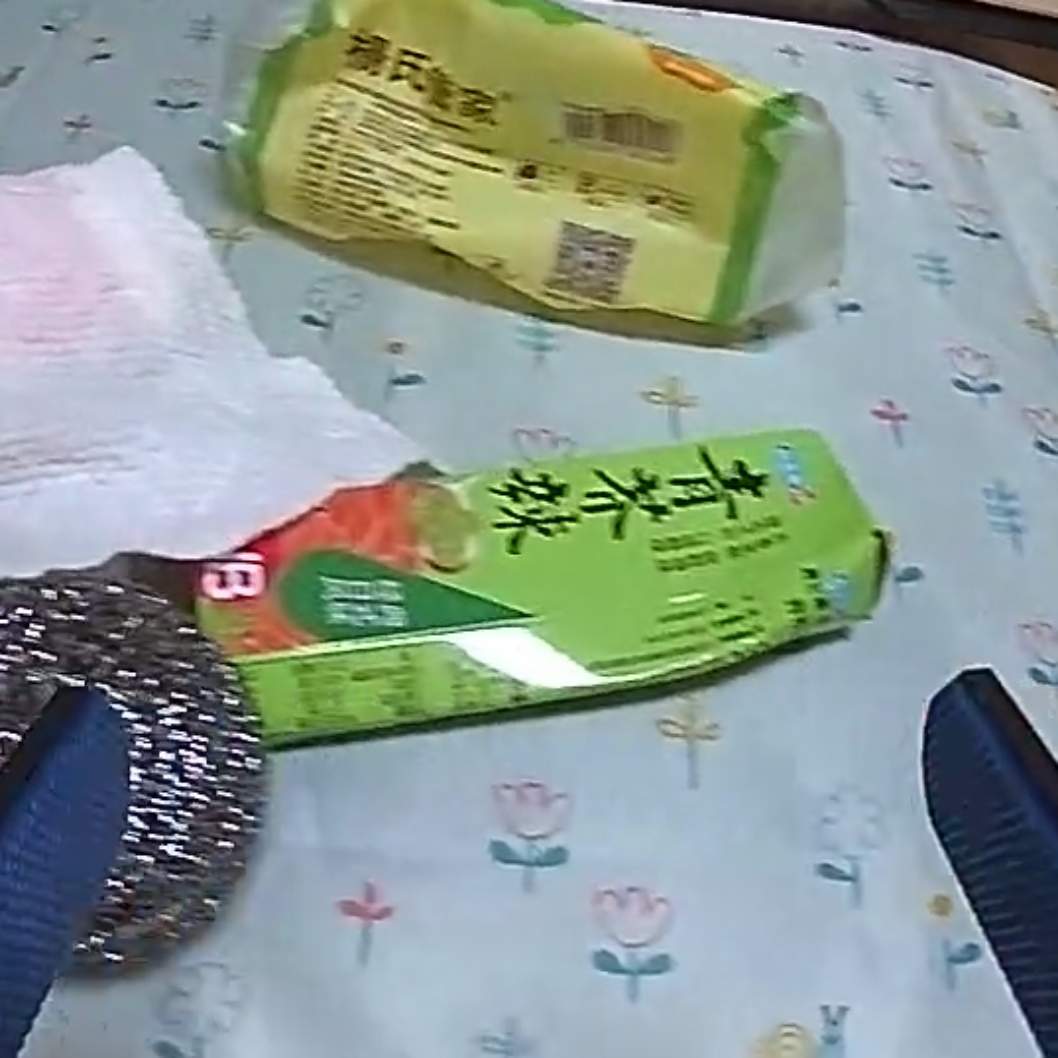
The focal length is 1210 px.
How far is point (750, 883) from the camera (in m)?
0.23
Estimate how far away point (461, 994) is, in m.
0.21
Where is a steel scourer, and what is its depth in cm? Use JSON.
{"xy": [193, 771], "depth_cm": 19.4}
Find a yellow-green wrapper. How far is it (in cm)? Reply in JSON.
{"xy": [516, 166], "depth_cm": 33.3}
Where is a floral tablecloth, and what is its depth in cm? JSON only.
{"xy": [634, 1051], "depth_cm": 20.1}
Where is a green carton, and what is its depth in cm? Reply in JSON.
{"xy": [575, 588], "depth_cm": 25.5}
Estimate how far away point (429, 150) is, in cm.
33.5
